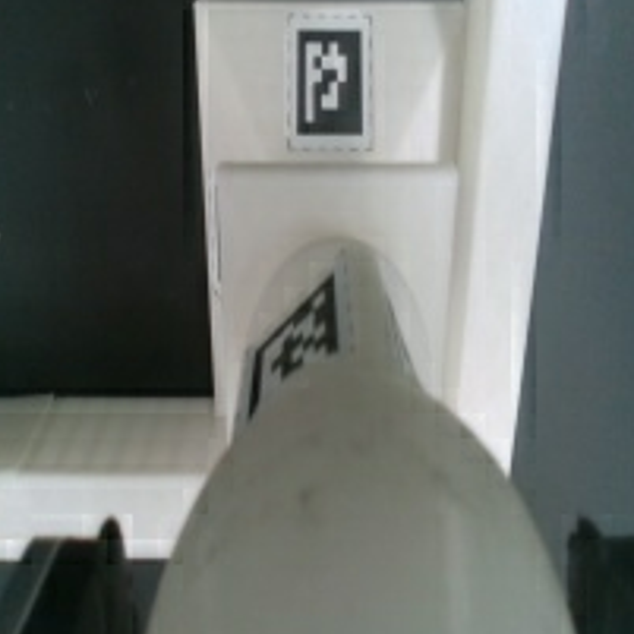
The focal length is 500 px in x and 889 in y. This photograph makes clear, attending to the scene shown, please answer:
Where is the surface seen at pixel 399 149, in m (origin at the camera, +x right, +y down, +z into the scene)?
(0.025, -0.029, 0.152)

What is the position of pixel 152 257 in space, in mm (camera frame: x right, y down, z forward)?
(-61, -13, 184)

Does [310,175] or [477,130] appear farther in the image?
[477,130]

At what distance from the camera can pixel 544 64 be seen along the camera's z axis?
0.140 m

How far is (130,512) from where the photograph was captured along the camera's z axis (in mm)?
175

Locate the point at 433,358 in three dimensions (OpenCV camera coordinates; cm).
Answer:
(2.9, 0.6, 12.3)

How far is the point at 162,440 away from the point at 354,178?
10.5 cm

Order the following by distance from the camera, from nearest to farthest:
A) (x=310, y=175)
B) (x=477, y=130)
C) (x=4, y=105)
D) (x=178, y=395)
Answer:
(x=310, y=175)
(x=477, y=130)
(x=4, y=105)
(x=178, y=395)

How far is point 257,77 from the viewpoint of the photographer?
15.2cm

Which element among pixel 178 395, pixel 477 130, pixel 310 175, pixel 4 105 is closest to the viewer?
pixel 310 175

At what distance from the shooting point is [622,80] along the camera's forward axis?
0.171 m

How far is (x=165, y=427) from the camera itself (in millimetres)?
187

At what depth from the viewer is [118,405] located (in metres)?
0.195

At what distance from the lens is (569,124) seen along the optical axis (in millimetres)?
175

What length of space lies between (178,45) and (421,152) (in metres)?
0.083

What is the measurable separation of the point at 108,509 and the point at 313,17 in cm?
11.7

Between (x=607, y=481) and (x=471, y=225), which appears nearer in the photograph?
(x=471, y=225)

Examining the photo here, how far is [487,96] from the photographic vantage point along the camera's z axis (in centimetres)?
14.1

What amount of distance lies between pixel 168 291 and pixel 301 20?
77mm

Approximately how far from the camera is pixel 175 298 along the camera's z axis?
0.618 ft

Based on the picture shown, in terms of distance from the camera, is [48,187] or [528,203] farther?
[48,187]

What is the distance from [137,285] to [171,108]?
4.1 centimetres

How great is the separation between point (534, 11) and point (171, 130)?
4.58 inches
